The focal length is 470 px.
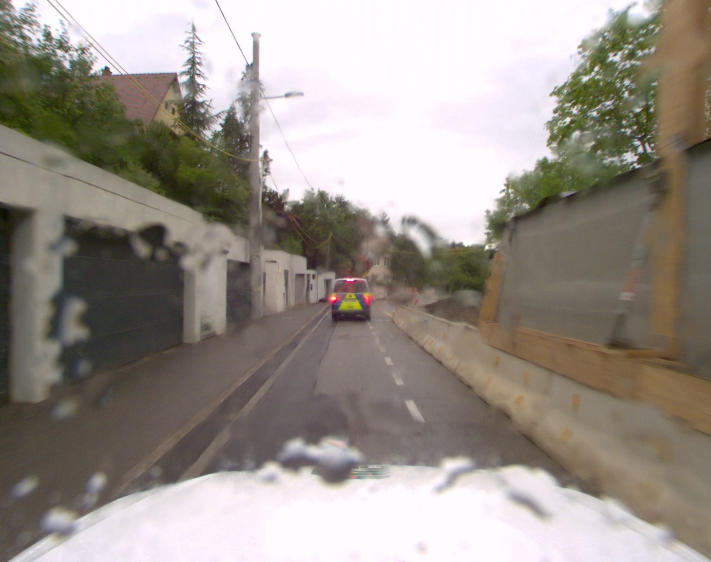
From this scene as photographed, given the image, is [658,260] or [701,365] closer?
[701,365]

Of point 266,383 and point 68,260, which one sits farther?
point 266,383

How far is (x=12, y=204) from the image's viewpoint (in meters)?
5.23

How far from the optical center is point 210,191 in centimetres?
2926

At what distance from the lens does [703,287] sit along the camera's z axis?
11.0 ft

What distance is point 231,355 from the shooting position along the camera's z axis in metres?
9.62

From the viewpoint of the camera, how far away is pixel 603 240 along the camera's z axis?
4.70 m

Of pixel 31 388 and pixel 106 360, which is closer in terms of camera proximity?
pixel 31 388

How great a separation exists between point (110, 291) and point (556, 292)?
22.1 ft

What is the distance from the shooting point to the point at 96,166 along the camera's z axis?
6.64m

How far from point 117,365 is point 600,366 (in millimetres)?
7350

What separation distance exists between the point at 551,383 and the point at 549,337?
1.51ft

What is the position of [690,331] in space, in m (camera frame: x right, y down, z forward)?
(2.40, 0.36, 3.47)

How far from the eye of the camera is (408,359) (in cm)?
975

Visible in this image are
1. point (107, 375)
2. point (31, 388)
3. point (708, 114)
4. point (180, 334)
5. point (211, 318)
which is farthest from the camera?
point (211, 318)

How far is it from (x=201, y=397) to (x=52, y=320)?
6.70 ft

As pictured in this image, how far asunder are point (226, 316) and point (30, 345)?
27.4 feet

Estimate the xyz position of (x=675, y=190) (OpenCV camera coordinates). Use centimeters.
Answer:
(241, -67, 365)

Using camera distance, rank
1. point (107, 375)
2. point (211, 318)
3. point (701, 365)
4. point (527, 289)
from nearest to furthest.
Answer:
point (701, 365) → point (527, 289) → point (107, 375) → point (211, 318)

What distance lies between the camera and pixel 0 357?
207 inches

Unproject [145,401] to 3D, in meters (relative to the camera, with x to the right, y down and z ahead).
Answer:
(-2.61, 1.48, 5.77)

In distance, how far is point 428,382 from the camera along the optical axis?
7320mm

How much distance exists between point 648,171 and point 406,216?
72.8 metres
